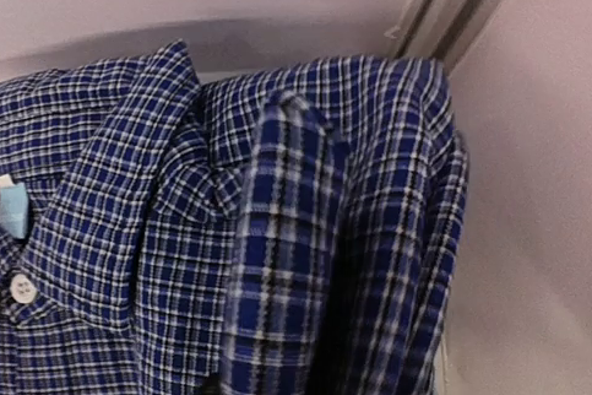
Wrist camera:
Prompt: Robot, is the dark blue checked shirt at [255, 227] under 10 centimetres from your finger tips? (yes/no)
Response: Yes

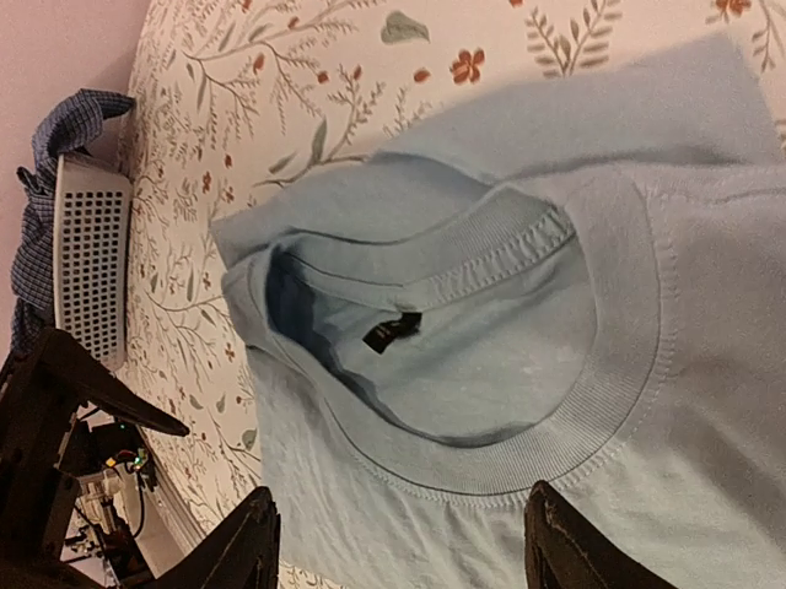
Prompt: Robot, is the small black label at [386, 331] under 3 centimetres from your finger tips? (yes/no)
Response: No

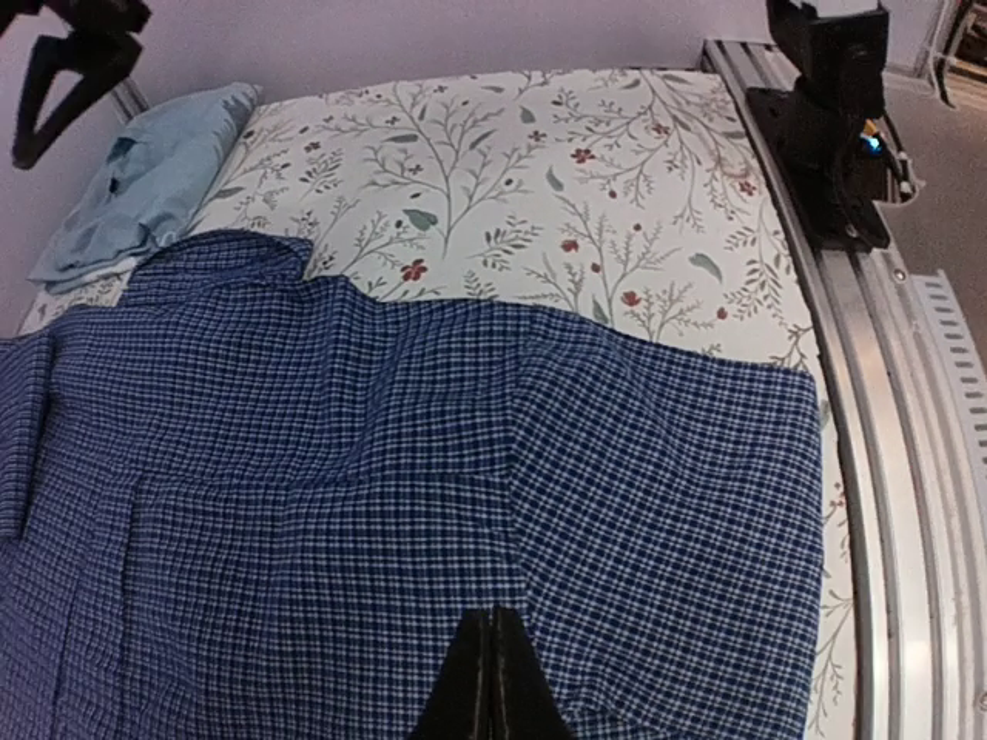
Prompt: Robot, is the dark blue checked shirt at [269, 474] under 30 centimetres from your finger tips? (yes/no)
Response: Yes

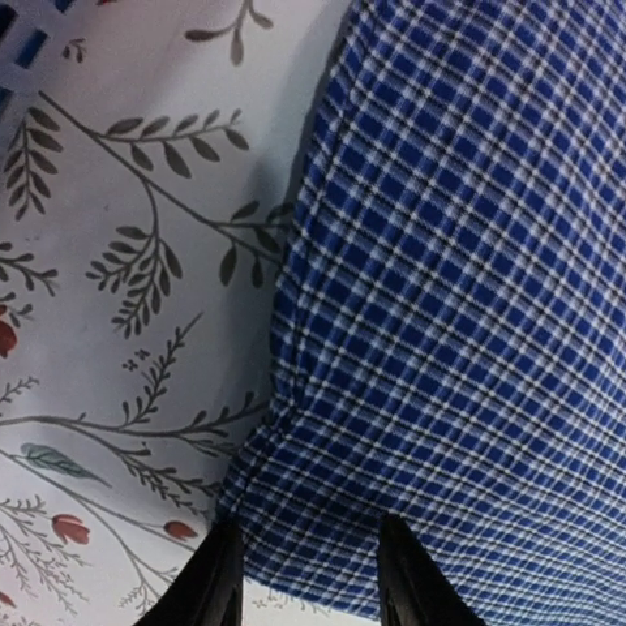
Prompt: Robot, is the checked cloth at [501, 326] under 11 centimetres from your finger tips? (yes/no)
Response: Yes

